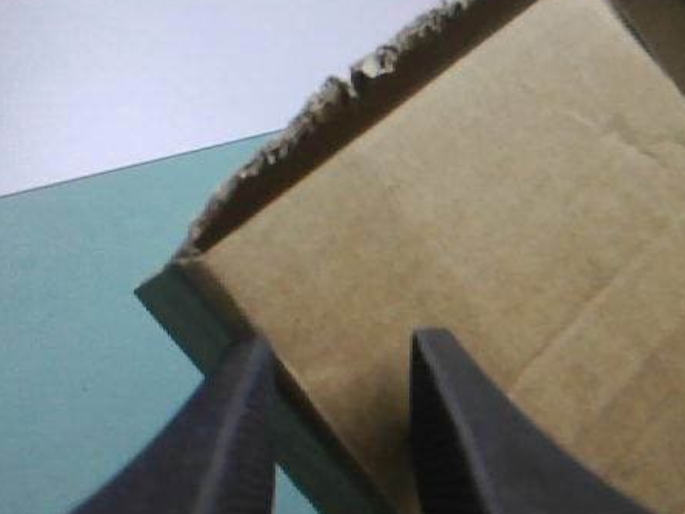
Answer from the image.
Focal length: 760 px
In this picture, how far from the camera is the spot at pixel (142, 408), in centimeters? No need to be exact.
roughly 47 cm
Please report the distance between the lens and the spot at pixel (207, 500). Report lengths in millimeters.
roughly 76 mm
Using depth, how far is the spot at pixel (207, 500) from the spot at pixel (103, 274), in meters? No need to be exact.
roughly 0.48 m
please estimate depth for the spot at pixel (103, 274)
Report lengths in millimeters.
roughly 536 mm
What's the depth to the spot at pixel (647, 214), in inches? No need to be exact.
roughly 6 in
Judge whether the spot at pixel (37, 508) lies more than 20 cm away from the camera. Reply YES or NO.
YES
